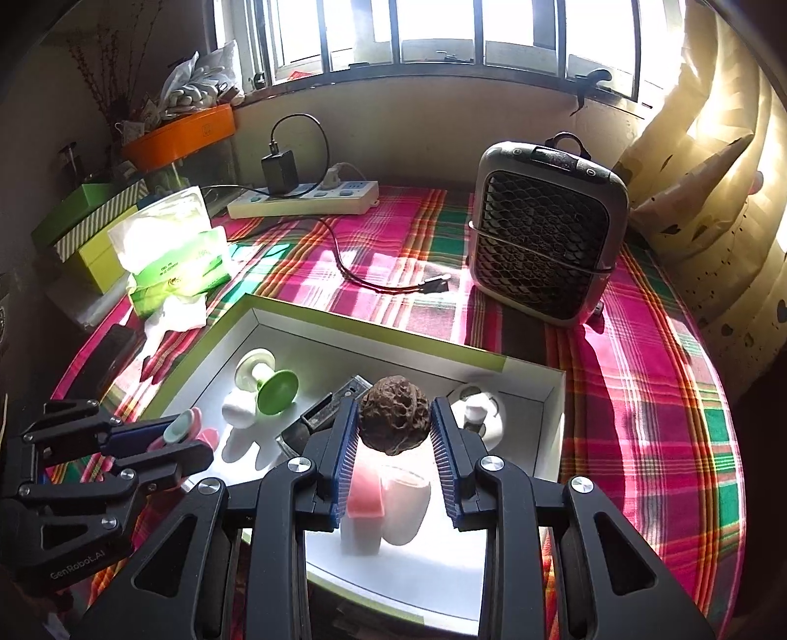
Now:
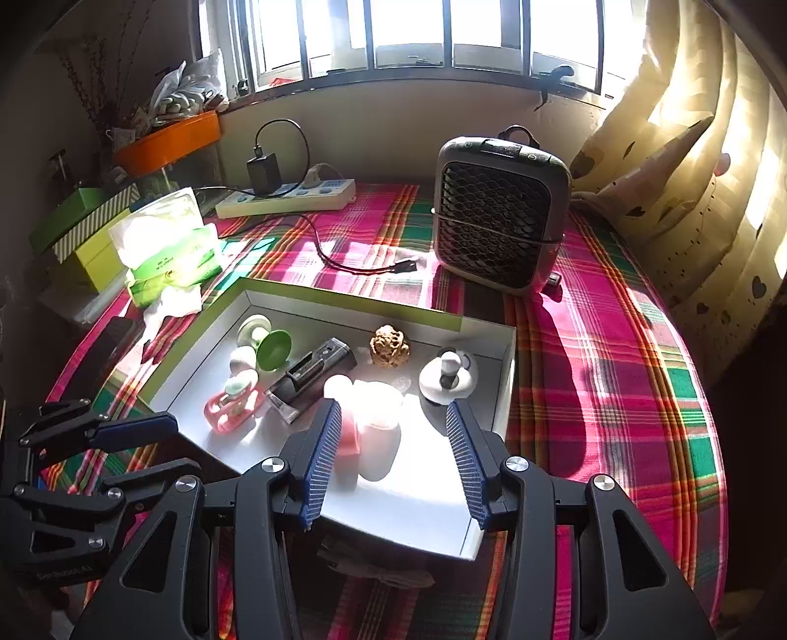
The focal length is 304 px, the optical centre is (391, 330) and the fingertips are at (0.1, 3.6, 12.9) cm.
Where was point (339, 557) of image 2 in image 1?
[357, 626]
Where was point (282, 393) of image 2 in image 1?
[295, 442]
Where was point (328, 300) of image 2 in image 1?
[346, 327]
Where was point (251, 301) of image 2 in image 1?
[259, 320]
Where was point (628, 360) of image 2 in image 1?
[669, 401]
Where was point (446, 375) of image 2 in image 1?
[471, 424]
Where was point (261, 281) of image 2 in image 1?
[270, 299]
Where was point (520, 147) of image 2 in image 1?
[576, 160]
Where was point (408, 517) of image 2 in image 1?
[435, 584]
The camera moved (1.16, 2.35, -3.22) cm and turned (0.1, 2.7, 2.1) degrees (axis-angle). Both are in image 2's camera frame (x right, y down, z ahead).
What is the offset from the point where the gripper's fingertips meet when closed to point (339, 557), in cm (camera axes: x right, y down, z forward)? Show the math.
Same point in image 1: (357, 626)
Lens distortion: too large to triangulate
Depth: about 12.7 cm
Right of the camera: about -2.8 cm
Down from the camera: about 12.1 cm
From the fingertips = (right, down, depth) - fingertips = (-2.8, 12.1, 12.7) - (0.1, 3.6, 12.9) = (-2.9, 8.5, -0.2) cm
Between the fingers? no
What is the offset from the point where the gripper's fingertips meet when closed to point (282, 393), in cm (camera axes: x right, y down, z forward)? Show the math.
Same point in image 1: (295, 442)
Lens distortion: too large to triangulate
Depth: about 18.1 cm
Right of the camera: about -7.0 cm
Down from the camera: about 4.0 cm
From the fingertips = (right, down, depth) - fingertips = (-7.0, 4.0, 18.1) - (0.1, 3.6, 12.9) = (-7.1, 0.4, 5.2) cm
Between the fingers? no
